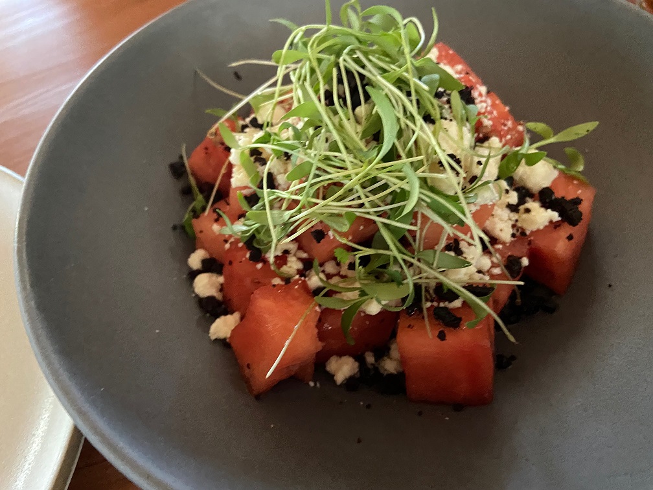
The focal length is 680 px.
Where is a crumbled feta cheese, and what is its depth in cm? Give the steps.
Pixel: (535, 175)
Opposite edges: (514, 177), (557, 173)
Apparent span = sqrt((557 - 514)^2 + (177 - 173)^2) = 43 px
Real span: about 1.3 cm
Distance from the camera = focal length * real span / apparent span = 680 * 1.3 / 43 = 20.6 cm
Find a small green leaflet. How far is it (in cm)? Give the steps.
Pixel: (385, 118)
Opposite edges: (378, 89), (389, 150)
Apparent span = sqrt((389 - 378)^2 + (150 - 89)^2) = 62 px
Real span: about 1.6 cm
Distance from the camera = focal length * real span / apparent span = 680 * 1.6 / 62 = 17.5 cm
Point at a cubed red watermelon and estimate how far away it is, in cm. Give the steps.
Pixel: (274, 334)
Opposite edges: (254, 395), (298, 279)
Apparent span = sqrt((298 - 254)^2 + (395 - 279)^2) = 124 px
Real span: about 3.3 cm
Distance from the camera = focal length * real span / apparent span = 680 * 3.3 / 124 = 18.1 cm
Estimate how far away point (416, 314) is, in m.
0.184
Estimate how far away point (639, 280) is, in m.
0.191
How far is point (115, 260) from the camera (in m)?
0.192
